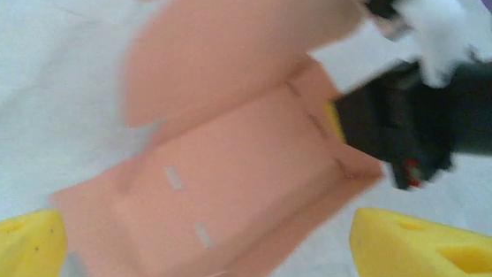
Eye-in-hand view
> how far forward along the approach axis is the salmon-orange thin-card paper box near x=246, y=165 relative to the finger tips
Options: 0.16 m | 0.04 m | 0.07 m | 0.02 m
0.16 m
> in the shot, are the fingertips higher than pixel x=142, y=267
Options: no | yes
yes
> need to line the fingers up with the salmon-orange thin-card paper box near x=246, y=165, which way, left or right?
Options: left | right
right
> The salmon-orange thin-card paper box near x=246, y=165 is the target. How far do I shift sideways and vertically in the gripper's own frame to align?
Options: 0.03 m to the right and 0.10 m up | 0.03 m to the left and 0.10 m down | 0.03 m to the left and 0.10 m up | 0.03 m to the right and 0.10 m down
0.03 m to the right and 0.10 m down
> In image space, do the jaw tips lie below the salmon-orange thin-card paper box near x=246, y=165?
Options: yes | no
yes
